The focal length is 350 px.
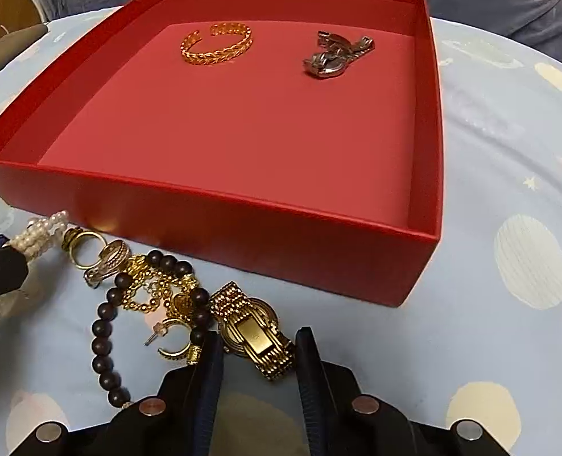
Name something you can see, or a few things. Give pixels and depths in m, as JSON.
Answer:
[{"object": "gold link watch", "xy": [254, 338], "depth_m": 0.119}]

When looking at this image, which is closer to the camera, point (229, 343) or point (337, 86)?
point (229, 343)

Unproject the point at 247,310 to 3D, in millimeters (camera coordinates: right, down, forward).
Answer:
(-12, 30, 126)

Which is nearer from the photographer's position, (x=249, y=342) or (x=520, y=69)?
(x=249, y=342)

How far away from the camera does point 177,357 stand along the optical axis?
124 millimetres

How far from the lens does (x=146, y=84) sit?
0.234 m

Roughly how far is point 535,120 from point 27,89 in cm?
34.2

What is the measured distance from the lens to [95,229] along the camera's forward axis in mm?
159

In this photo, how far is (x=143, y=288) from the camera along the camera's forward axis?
0.463ft

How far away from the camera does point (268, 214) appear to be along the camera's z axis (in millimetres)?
104

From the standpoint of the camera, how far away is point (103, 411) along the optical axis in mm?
111

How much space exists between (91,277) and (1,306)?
0.152 ft

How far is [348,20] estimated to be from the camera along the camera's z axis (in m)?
0.256

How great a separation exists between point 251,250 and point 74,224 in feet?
0.348

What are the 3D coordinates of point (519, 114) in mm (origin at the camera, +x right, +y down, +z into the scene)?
(163, -79, 189)

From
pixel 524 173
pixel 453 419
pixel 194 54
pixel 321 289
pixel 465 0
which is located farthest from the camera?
pixel 465 0

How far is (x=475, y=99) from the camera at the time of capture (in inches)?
7.73

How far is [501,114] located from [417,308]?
0.153m
